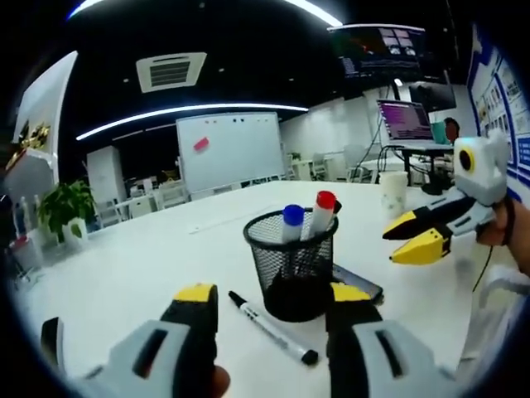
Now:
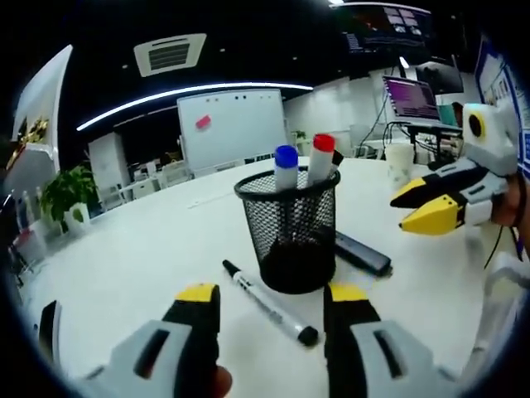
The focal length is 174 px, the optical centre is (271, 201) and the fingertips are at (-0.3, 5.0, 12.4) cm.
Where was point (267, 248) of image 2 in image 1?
[271, 279]
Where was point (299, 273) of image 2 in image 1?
[301, 304]
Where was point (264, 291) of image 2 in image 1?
[270, 321]
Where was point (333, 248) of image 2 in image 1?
[330, 279]
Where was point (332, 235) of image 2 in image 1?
[330, 268]
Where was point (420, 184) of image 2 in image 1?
[410, 218]
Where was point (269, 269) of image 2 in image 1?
[273, 299]
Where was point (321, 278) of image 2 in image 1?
[321, 306]
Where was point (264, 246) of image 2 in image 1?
[270, 282]
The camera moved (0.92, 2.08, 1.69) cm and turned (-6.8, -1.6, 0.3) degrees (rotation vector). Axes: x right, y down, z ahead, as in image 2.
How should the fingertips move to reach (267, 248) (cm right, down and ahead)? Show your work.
In image 1: (271, 279)
Lens distortion: too large to triangulate
Estimated depth ≈ 13.3 cm
Right of the camera = (x - centre x) × depth / focal length = (267 - 271) × 13.3 / 174 = -0.3 cm
Down from the camera = (y - centre y) × depth / focal length = (248 - 201) × 13.3 / 174 = 3.6 cm
Offset = (right, down, depth) - fingertips = (-0.3, 3.6, 13.3) - (-0.3, 5.0, 12.4) = (0.0, -1.4, 0.9) cm
Between the fingers? maybe
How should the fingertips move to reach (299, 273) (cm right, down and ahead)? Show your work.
In image 1: (301, 304)
Lens distortion: too large to triangulate
Estimated depth ≈ 13.4 cm
Right of the camera ≈ 2.3 cm
Down from the camera ≈ 5.9 cm
Offset = (right, down, depth) - fingertips = (2.3, 5.9, 13.4) - (-0.3, 5.0, 12.4) = (2.6, 0.9, 1.0) cm
Between the fingers? maybe
